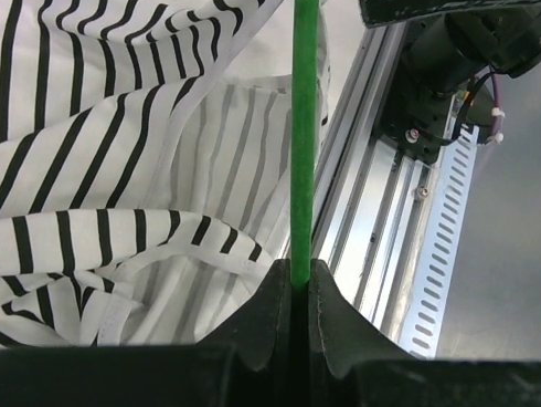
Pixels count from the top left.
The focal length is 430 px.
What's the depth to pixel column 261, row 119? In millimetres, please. Around 351 millimeters.
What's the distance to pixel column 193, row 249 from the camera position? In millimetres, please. Around 262 millimeters.
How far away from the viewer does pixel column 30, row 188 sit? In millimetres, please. Around 247 millimeters.
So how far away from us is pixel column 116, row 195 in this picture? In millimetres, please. Around 272 millimeters.
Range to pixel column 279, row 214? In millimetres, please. Around 334 millimeters.
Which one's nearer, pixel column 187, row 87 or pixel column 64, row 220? Pixel column 64, row 220.
